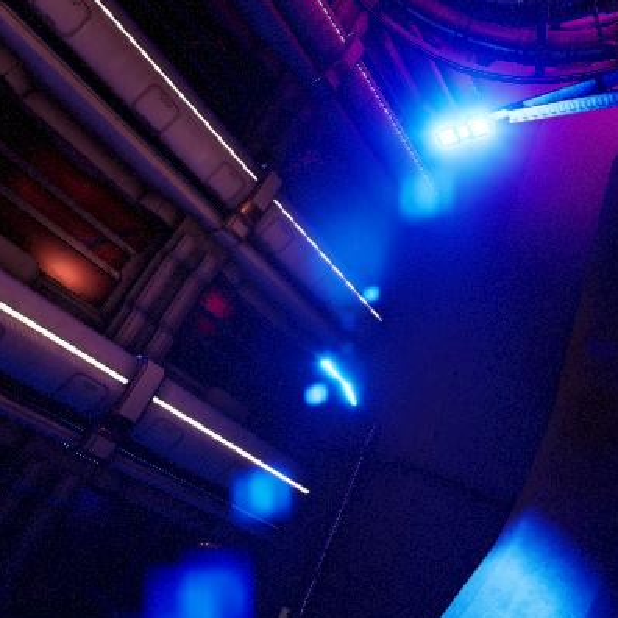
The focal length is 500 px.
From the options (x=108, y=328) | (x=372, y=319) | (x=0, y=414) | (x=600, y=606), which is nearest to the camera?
(x=600, y=606)

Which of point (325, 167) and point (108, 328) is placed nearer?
point (108, 328)

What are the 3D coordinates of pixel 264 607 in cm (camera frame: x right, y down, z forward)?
(-87, 606, 987)

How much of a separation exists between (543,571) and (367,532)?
5.46m

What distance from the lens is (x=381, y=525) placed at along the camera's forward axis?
9.35m

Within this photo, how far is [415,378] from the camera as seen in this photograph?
11.1 metres

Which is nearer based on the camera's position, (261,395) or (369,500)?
(369,500)

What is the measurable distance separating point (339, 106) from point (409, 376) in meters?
6.84

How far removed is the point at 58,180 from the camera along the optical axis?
29.7 feet

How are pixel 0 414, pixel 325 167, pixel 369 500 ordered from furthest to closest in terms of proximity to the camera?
pixel 325 167, pixel 369 500, pixel 0 414

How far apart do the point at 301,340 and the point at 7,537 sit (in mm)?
6997

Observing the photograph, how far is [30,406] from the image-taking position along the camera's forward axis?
7738 millimetres

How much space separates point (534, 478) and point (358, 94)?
10318 millimetres

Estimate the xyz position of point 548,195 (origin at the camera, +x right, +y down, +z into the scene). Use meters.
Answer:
(6.28, -2.93, 12.75)

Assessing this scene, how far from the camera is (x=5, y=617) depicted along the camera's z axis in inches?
312

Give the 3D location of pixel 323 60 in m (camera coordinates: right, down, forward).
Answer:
(0.41, -5.87, 12.21)

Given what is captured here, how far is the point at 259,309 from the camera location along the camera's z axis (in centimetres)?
1168

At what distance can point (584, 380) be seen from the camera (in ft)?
20.5

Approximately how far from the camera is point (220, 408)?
10.6 meters

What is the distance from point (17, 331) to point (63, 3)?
16.3 feet

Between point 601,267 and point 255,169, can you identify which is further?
point 255,169

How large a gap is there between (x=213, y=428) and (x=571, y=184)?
10.9 metres

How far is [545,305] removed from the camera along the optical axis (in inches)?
442
